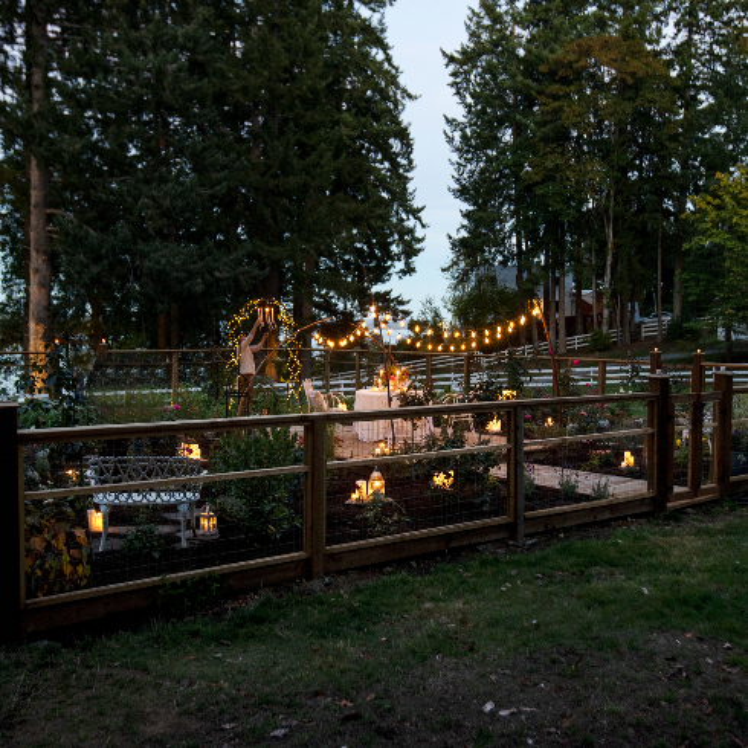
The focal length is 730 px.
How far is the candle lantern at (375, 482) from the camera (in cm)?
571.1
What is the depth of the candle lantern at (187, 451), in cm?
696.3
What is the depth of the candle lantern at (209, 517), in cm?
512.5
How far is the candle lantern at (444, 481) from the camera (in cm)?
572.9
